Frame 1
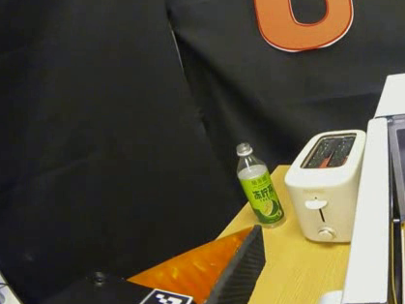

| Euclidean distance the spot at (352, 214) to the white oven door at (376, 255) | 30 centimeters |
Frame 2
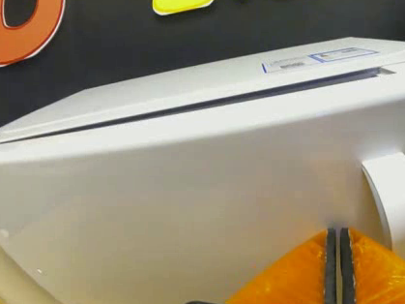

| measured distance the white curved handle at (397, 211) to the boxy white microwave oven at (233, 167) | 7 centimeters |
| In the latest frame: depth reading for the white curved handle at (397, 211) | 11 centimeters |
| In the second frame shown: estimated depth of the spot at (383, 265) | 10 centimeters |
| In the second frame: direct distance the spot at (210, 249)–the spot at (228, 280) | 3 centimeters |
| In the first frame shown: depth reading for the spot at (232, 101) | 90 centimeters |
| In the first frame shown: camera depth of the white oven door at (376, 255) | 18 centimeters |
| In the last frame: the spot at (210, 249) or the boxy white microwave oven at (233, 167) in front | The boxy white microwave oven at (233, 167) |
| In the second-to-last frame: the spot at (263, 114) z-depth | 85 centimeters |
